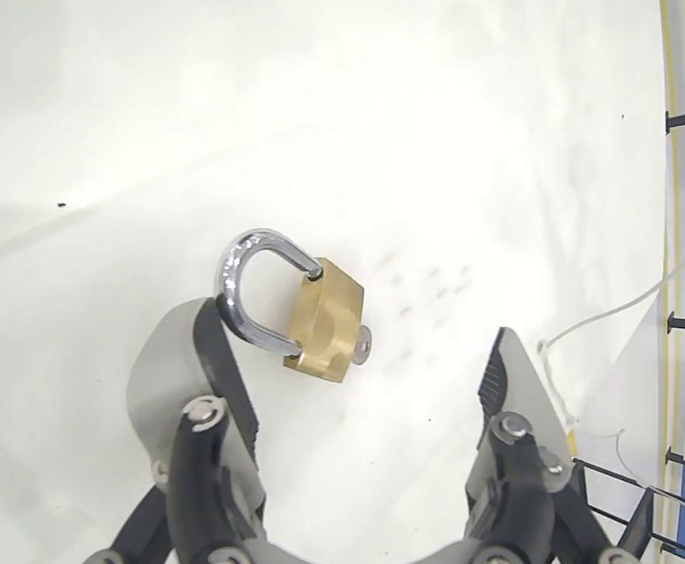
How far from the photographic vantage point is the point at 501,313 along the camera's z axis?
0.841 ft

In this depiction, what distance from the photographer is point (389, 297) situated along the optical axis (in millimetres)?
194

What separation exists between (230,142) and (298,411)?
11.3cm

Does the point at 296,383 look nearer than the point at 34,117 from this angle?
No

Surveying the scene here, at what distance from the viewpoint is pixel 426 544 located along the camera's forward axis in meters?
0.234

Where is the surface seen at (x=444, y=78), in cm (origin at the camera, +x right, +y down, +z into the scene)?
(5.4, -10.8, 20.7)

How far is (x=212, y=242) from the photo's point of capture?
0.467 feet

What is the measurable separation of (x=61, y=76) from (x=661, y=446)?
4709 millimetres

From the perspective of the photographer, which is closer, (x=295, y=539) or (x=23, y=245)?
(x=23, y=245)

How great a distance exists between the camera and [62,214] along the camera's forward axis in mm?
117

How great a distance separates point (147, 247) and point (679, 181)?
3534 mm

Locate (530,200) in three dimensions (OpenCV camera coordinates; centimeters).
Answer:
(13.6, -5.9, 26.8)

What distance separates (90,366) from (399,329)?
13.6 centimetres

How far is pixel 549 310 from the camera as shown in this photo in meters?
0.301

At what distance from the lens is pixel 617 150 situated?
1.187 ft

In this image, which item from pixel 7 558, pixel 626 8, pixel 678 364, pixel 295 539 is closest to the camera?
pixel 7 558

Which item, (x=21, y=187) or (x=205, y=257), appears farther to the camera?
(x=205, y=257)

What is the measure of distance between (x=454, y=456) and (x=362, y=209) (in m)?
0.179

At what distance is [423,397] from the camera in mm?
215

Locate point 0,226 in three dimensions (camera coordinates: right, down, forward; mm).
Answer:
(-96, -16, 109)

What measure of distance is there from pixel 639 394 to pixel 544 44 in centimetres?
329.4

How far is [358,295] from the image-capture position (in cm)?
16.7

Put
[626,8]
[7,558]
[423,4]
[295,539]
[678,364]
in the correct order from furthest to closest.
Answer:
1. [678,364]
2. [626,8]
3. [423,4]
4. [295,539]
5. [7,558]
